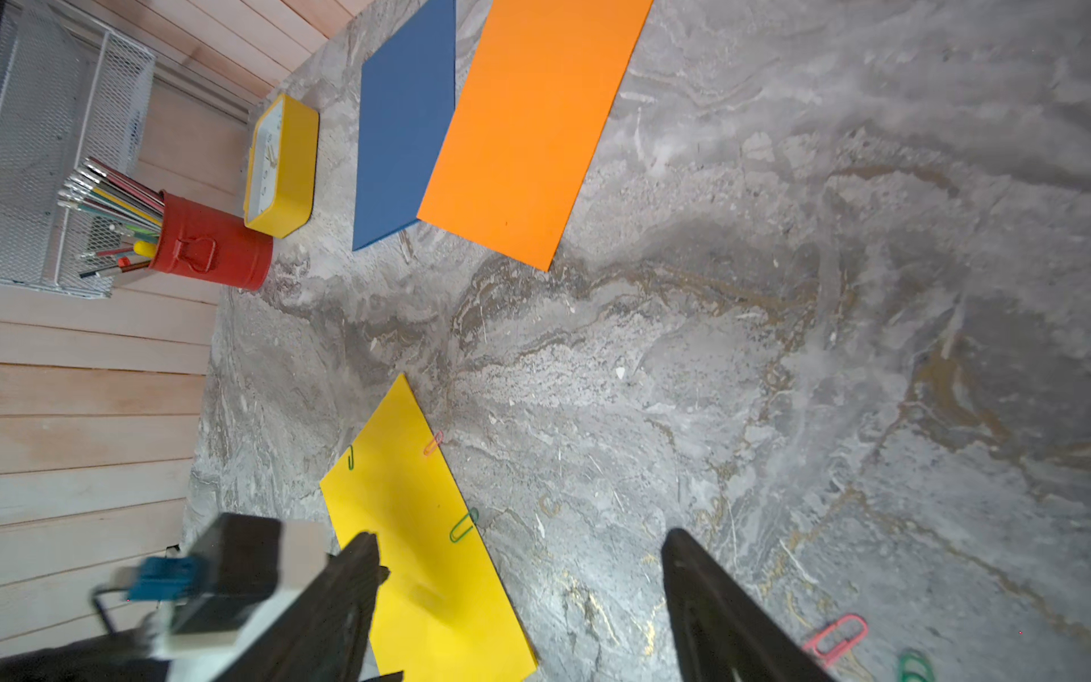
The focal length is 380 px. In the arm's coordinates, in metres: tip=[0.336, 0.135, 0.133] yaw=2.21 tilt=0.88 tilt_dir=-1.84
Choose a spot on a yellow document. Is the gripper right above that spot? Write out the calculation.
Yellow document: at (445, 626)
Going straight down, the gripper lands at: (671, 486)
Gap right in the picture ≈ -0.161 m
Gap up in the picture ≈ -0.104 m
Picture right, in the arm's axes = (cos(yaw), sin(yaw)) = (cos(2.21), sin(2.21)) = (-0.597, 0.803)
Picture up, in the arm's axes = (-sin(yaw), cos(yaw)) = (-0.803, -0.597)
Move = gap right × picture right + gap up × picture up = -0.161 × (-0.597, 0.803) + (-0.104) × (-0.803, -0.597) = (0.180, -0.067) m
Goal = tip + move = (0.336, 0.135) + (0.180, -0.067) = (0.516, 0.068) m
Length of the move = √(0.180² + (-0.067)²) = 0.192 m
Lined up (within 0.02 m)? 0.192 ≥ 0.02, so no
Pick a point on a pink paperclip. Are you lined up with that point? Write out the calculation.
Pink paperclip: at (827, 659)
Going straight down, the gripper lands at: (671, 486)
Gap right in the picture ≈ 0.056 m
Gap up in the picture ≈ -0.055 m
Picture right, in the arm's axes = (cos(yaw), sin(yaw)) = (cos(2.21), sin(2.21)) = (-0.597, 0.803)
Picture up, in the arm's axes = (-sin(yaw), cos(yaw)) = (-0.803, -0.597)
Move = gap right × picture right + gap up × picture up = 0.056 × (-0.597, 0.803) + (-0.055) × (-0.803, -0.597) = (0.011, 0.078) m
Goal = tip + move = (0.336, 0.135) + (0.011, 0.078) = (0.347, 0.213) m
Length of the move = √(0.011² + 0.078²) = 0.079 m
Lined up (within 0.02 m)? 0.079 ≥ 0.02, so no
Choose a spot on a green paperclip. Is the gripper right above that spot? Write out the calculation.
Green paperclip: at (471, 515)
Going straight down, the gripper lands at: (671, 486)
Gap right in the picture ≈ -0.137 m
Gap up in the picture ≈ -0.032 m
Picture right, in the arm's axes = (cos(yaw), sin(yaw)) = (cos(2.21), sin(2.21)) = (-0.597, 0.803)
Picture up, in the arm's axes = (-sin(yaw), cos(yaw)) = (-0.803, -0.597)
Move = gap right × picture right + gap up × picture up = -0.137 × (-0.597, 0.803) + (-0.032) × (-0.803, -0.597) = (0.107, -0.091) m
Goal = tip + move = (0.336, 0.135) + (0.107, -0.091) = (0.443, 0.044) m
Length of the move = √(0.107² + (-0.091)²) = 0.140 m
Lined up (within 0.02 m)? 0.140 ≥ 0.02, so no
